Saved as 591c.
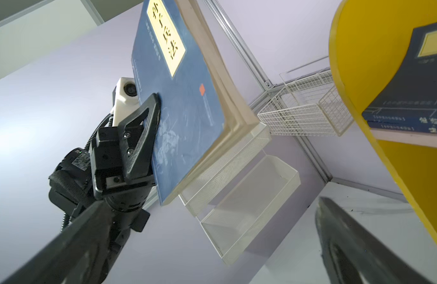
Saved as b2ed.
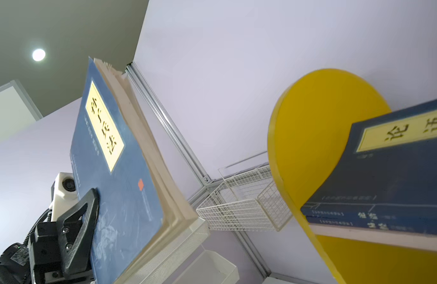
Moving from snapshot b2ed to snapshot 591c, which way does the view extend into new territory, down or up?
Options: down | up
down
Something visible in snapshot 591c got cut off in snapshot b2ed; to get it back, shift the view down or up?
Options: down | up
down
